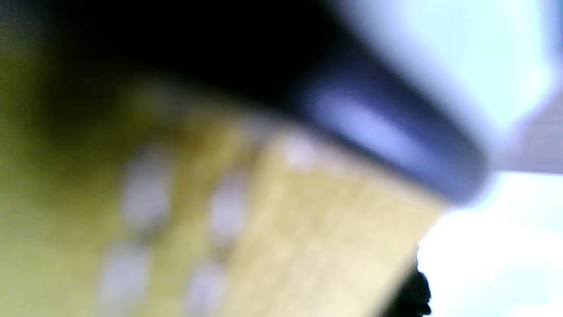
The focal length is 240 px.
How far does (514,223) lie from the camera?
344mm

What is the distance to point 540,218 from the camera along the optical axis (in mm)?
333

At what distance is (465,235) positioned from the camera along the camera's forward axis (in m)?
0.37

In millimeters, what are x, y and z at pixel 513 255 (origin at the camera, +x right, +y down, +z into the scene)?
(347, 121, 339)

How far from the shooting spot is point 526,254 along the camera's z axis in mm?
334

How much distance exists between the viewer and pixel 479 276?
1.154 feet

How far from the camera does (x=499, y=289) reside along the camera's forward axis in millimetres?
340

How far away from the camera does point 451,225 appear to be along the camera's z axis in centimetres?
37.6

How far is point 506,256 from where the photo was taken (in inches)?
13.47

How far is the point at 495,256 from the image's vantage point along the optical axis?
347 mm
